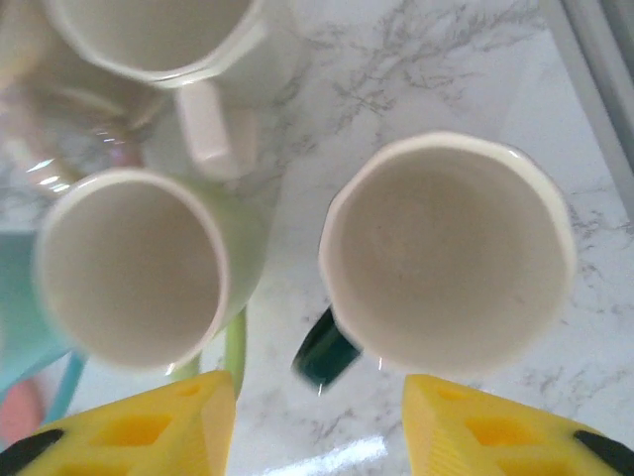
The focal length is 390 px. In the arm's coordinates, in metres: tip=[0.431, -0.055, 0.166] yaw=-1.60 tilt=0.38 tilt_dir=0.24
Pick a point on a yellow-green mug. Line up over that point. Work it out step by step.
Yellow-green mug: at (134, 267)
Going straight down, the gripper lands at: (336, 323)
Gap right in the image ≈ -0.107 m
Gap up in the image ≈ 0.017 m
Image right, in the arm's axes = (cos(yaw), sin(yaw)) = (cos(-1.60), sin(-1.60)) = (-0.029, -1.000)
Image up, in the arm's axes = (-sin(yaw), cos(yaw)) = (1.000, -0.029)
Move = gap right × image right + gap up × image up = -0.107 × (-0.029, -1.000) + 0.017 × (1.000, -0.029) = (0.020, 0.107) m
New position = tip + move = (0.431, -0.055) + (0.020, 0.107) = (0.451, 0.052) m
Distance to move = √(0.020² + 0.107²) = 0.109 m
Already lined up (within 0.02 m)? 0.109 ≥ 0.02, so no
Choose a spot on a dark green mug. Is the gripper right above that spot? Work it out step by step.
Dark green mug: at (451, 253)
Going straight down, the gripper lands at: (336, 323)
Gap right in the image ≈ 0.060 m
Gap up in the image ≈ 0.021 m
Image right, in the arm's axes = (cos(yaw), sin(yaw)) = (cos(-1.60), sin(-1.60)) = (-0.029, -1.000)
Image up, in the arm's axes = (-sin(yaw), cos(yaw)) = (1.000, -0.029)
Move = gap right × image right + gap up × image up = 0.060 × (-0.029, -1.000) + 0.021 × (1.000, -0.029) = (0.019, -0.061) m
New position = tip + move = (0.431, -0.055) + (0.019, -0.061) = (0.450, -0.116) m
Distance to move = √(0.019² + (-0.061)²) = 0.064 m
Lined up (within 0.02 m)? 0.064 ≥ 0.02, so no
